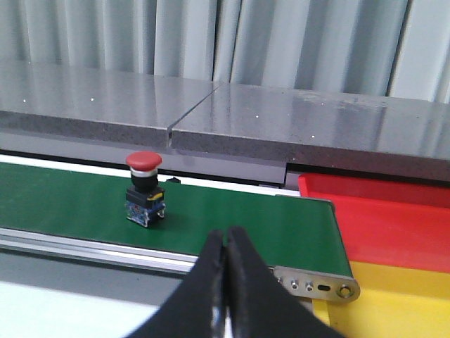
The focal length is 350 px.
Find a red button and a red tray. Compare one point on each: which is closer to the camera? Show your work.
Red button: pixel (143, 161), depth ≈ 37.2 cm
Red tray: pixel (394, 223), depth ≈ 55.2 cm
Depths: 37.2 < 55.2
Closer to the camera: red button
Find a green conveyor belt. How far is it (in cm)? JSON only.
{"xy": [292, 232], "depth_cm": 39.1}
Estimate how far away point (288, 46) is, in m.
1.161
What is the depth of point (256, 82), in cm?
123.3
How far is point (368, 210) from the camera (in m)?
0.589
